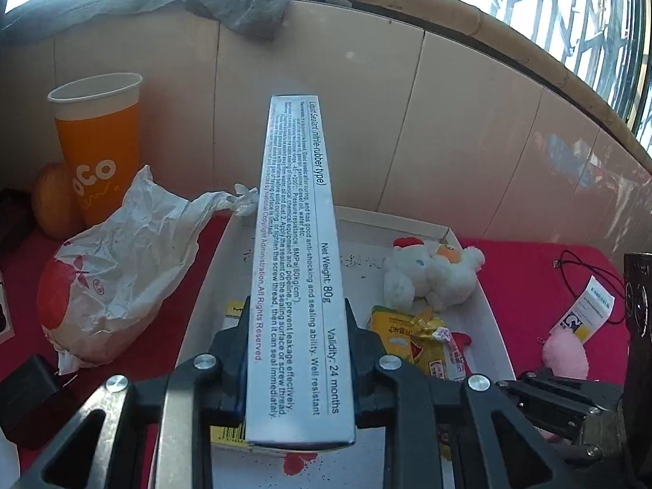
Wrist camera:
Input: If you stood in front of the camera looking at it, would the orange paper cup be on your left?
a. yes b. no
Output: b. no
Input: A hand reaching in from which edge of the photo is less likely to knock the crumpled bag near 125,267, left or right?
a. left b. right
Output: b. right
